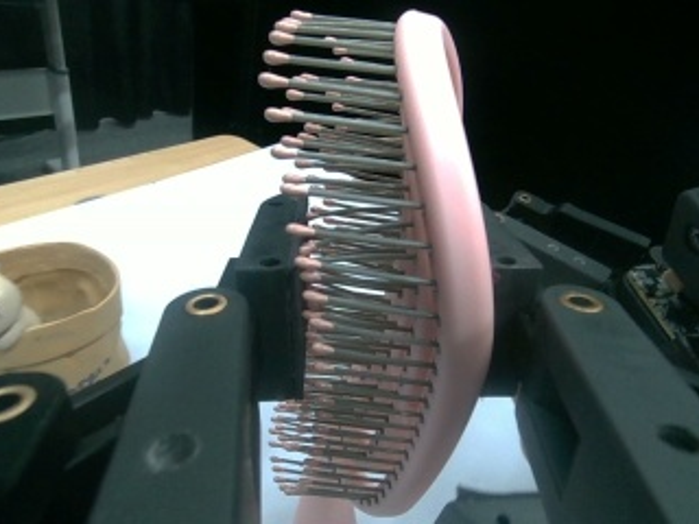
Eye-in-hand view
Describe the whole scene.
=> A pink hairbrush with grey, pink-tipped bristles is held between the black jaws of a gripper. Behind it is a white surface with a light wooden edge, and a tan container sits at the left. The background is mostly dark.
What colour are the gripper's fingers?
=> The gripper's fingers are black.
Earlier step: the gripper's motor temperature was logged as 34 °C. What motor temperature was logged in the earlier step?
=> 34 °C
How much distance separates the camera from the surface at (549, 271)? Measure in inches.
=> 6.9 inches.
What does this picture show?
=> It shows a black gripper holding a pink hairbrush above a white surface.
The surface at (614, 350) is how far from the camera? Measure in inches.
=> 2.5 inches.
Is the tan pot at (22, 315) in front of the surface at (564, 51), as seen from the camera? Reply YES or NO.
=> YES.
